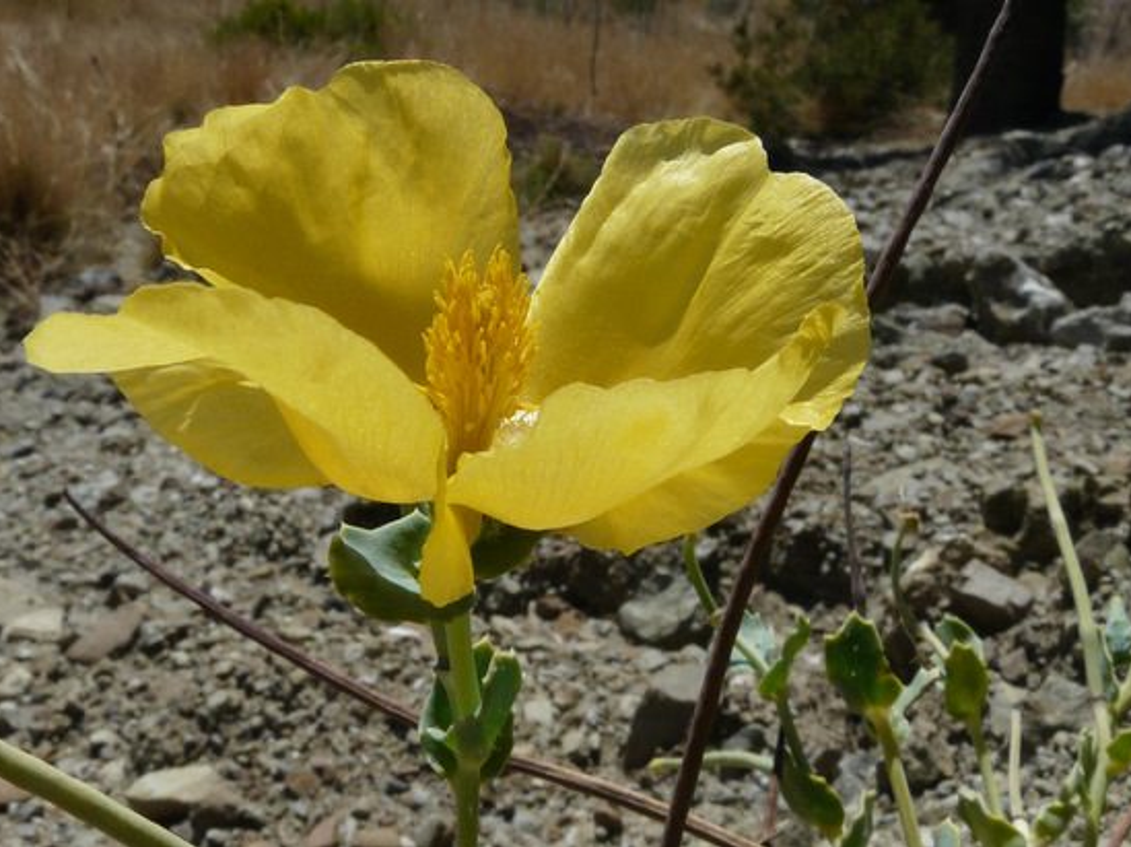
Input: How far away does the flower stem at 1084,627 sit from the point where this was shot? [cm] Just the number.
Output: 24.7
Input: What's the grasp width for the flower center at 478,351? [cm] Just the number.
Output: 1.1
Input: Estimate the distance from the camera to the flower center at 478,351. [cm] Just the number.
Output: 17.3
